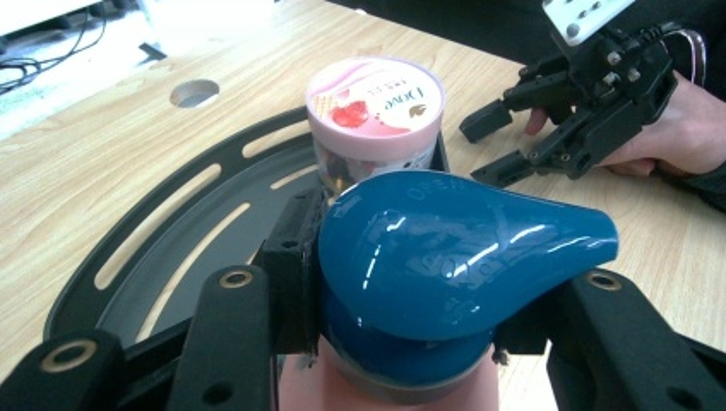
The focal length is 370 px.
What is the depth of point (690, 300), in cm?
23.7
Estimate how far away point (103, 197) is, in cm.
29.4
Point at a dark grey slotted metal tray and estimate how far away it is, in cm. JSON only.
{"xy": [112, 309], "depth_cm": 23.0}
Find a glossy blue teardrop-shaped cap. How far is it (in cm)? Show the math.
Location: (444, 249)
Endpoints: (320, 230), (553, 287)
Apparent span = sqrt((553 - 320)^2 + (287 - 230)^2) = 240 px
Physical span: about 4.6 cm
Depth = focal length * physical span / apparent span = 370 * 4.6 / 240 = 7.1 cm
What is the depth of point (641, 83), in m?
0.223
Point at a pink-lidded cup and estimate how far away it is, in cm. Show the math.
Location: (374, 96)
Endpoints: (312, 132), (442, 106)
Apparent span = sqrt((442 - 312)^2 + (132 - 106)^2) = 133 px
Physical span: about 8.8 cm
Depth = focal length * physical span / apparent span = 370 * 8.8 / 133 = 24.5 cm
